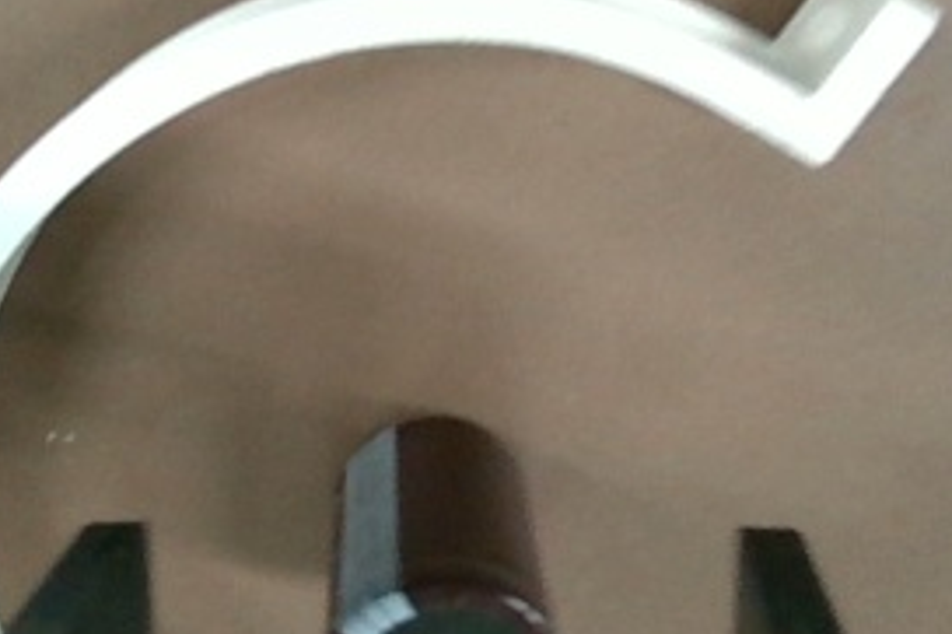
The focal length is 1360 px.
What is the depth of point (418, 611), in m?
0.162
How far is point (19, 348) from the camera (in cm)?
19.8
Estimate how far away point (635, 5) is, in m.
0.187
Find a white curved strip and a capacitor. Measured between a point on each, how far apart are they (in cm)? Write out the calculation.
White curved strip: at (411, 8), depth ≈ 17.1 cm
Capacitor: at (435, 530), depth ≈ 17.5 cm
Offset in the image plane ≈ 6.7 cm
Depth offset = 17.5 − 17.1 = 0.4 cm
Distance = √(offset in the image plane² + depth offset²) = √(6.7² + 0.4²) = 6.7 cm
